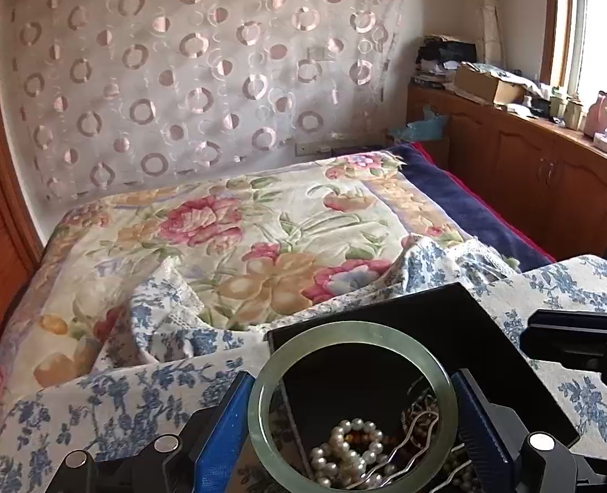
Camera-to-pixel (271, 192) range? Roughly is fine. Say it as you would aloud.
One thousand one hundred thirty-seven millimetres

Tell me the distance between the camera and pixel (241, 183). Roughly is fine. Say it as you would aloud.
One thousand two hundred eight millimetres

How far off is pixel (434, 107) from whoever took this picture? Roughly is fine. Say it as you would aloud.
One thousand seven hundred eighty-five millimetres

what is distance of pixel (334, 460) to the camera
Roughly is fine. Say it as you would aloud.
One hundred fifty millimetres

Work out whether pixel (284, 298) or pixel (535, 26) is the more distant one.
Pixel (535, 26)

How far is it from pixel (434, 107) over to pixel (379, 480)? Roughly is fine. Say it as you would aloud.
Two thousand thirty-five millimetres

